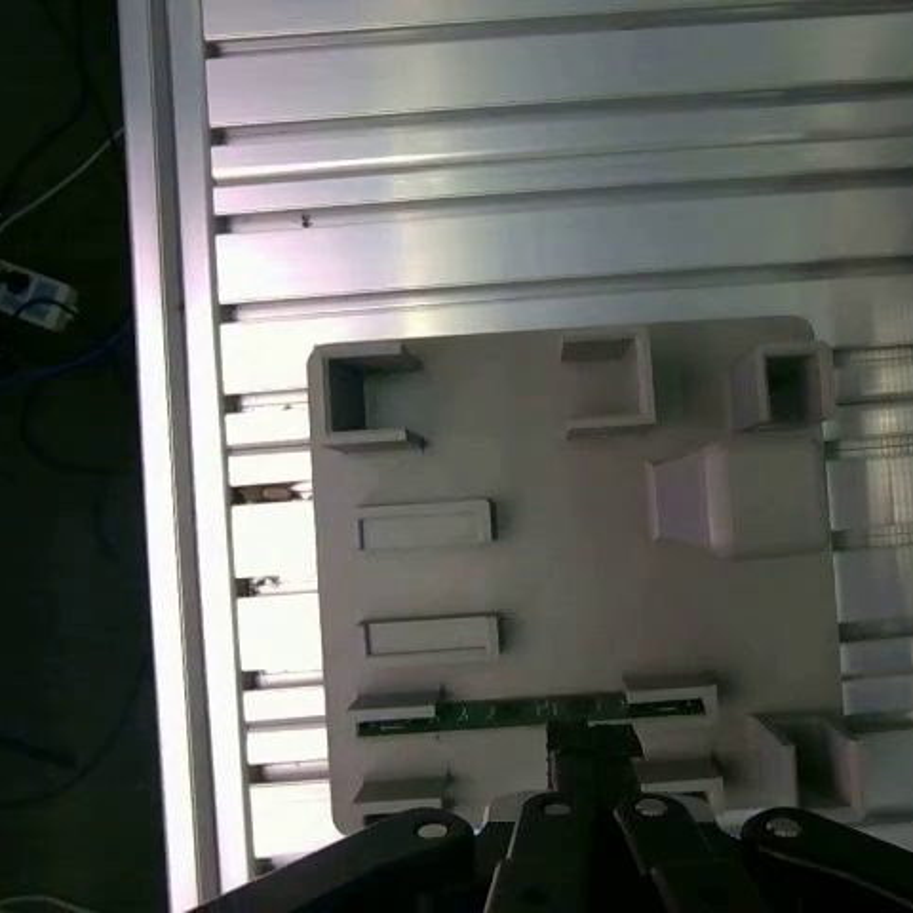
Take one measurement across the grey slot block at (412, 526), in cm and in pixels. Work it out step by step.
Real size ≈ 5.7 cm
Endpoints: (355, 529), (494, 522)
Size in the image = √((494 − 355)² + (529 − 522)²) = 139 px
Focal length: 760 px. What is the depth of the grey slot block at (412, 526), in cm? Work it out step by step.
Distance from the camera = focal length × real size / size in the image = 760 × 5.7 / 139 = 31.2 cm
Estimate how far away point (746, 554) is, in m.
0.182
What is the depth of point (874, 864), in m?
0.103
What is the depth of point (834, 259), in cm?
33.0
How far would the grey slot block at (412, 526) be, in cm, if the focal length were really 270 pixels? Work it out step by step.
Distance from the camera = focal length × real size / size in the image = 270 × 5.7 / 139 = 11.1 cm
